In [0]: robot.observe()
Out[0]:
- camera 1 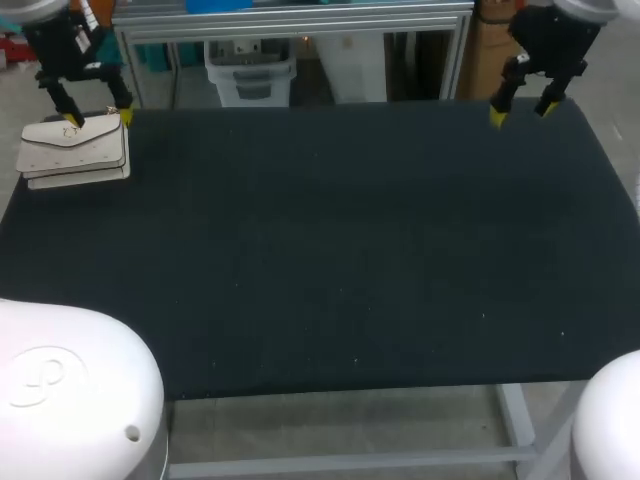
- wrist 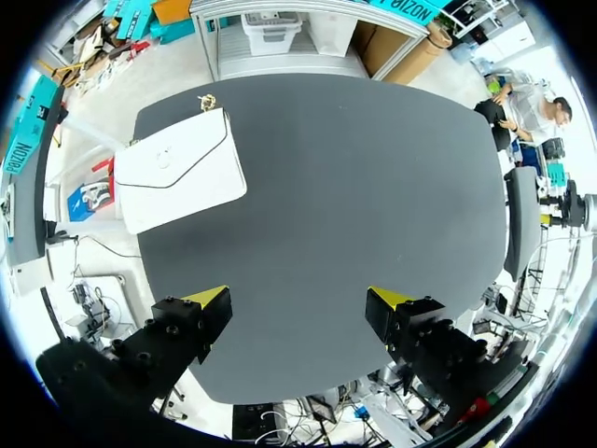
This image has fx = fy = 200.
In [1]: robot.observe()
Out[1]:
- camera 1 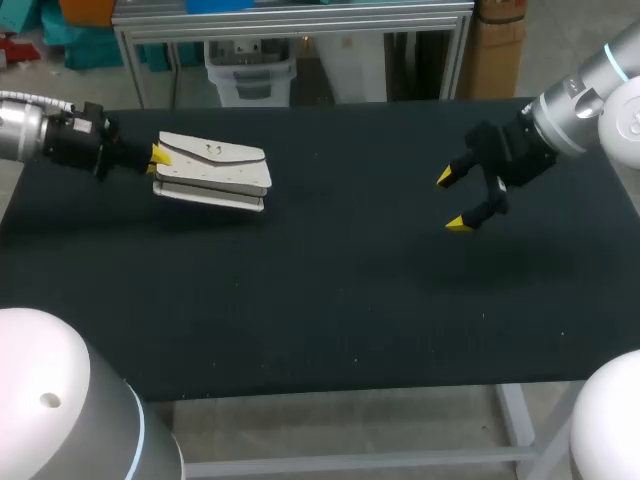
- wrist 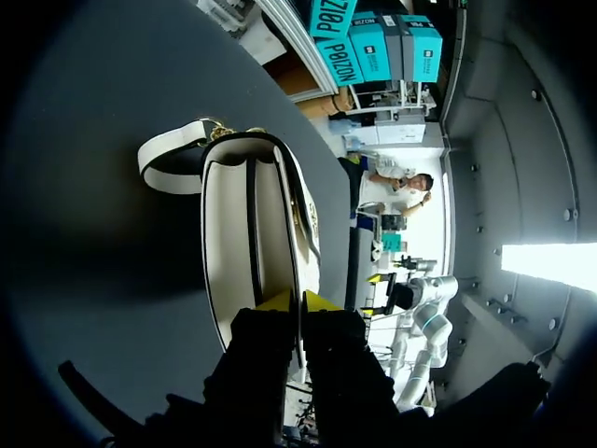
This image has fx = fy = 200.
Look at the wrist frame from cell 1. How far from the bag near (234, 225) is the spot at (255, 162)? Close to 1.5 in.
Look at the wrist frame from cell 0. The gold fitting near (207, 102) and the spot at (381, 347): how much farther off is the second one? Close to 5.3 in.
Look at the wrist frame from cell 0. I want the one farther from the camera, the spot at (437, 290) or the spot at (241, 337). I think the spot at (437, 290).
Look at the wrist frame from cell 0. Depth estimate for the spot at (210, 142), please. Around 8.6 in.
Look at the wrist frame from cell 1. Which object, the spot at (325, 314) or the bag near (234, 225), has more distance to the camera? The bag near (234, 225) is further away.
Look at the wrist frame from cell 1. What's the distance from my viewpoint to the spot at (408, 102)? Roughly 112.9 in.
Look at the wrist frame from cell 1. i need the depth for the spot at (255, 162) 4.3 in or so.
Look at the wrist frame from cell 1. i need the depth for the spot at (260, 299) Its depth is about 4.4 in.
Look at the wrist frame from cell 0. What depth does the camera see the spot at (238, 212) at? 11.9 in, roughly.
